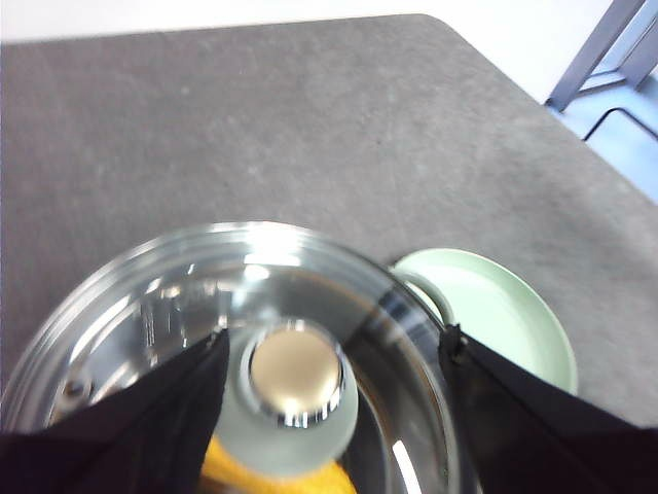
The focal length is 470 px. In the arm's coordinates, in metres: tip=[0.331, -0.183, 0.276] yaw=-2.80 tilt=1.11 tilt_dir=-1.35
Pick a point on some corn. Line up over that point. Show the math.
Corn: pixel (242, 475)
Spot straight below the gripper: (284, 455)
Offset right in the picture ~ -0.016 m
Offset up in the picture ~ -0.007 m
Picture right, in the arm's axes = (cos(yaw), sin(yaw)) = (cos(-2.80), sin(-2.80)) = (-0.942, -0.335)
Picture up, in the arm's axes = (-sin(yaw), cos(yaw)) = (0.335, -0.942)
Move = offset right * picture right + offset up * picture up = -0.016 * (-0.942, -0.335) + (-0.007) * (0.335, -0.942) = (0.013, 0.012) m
New position = tip + move = (0.331, -0.183) + (0.013, 0.012) = (0.344, -0.171) m
Length of the move = sqrt(0.013**2 + 0.012**2) = 0.018 m
Lined up to begin with (within 0.02 m)? 0.018 < 0.02, so yes
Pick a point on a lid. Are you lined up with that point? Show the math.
Lid: pixel (257, 340)
Spot straight below the gripper: (284, 455)
Offset right in the picture ~ -0.019 m
Offset up in the picture ~ 0.040 m
Picture right, in the arm's axes = (cos(yaw), sin(yaw)) = (cos(-2.80), sin(-2.80)) = (-0.942, -0.335)
Picture up, in the arm's axes = (-sin(yaw), cos(yaw)) = (0.335, -0.942)
Move = offset right * picture right + offset up * picture up = -0.019 * (-0.942, -0.335) + 0.040 * (0.335, -0.942) = (0.031, -0.031) m
New position = tip + move = (0.331, -0.183) + (0.031, -0.031) = (0.362, -0.214) m
Length of the move = sqrt(0.031**2 + (-0.031)**2) = 0.044 m
Lined up (within 0.02 m)? 0.044 >= 0.02, so no
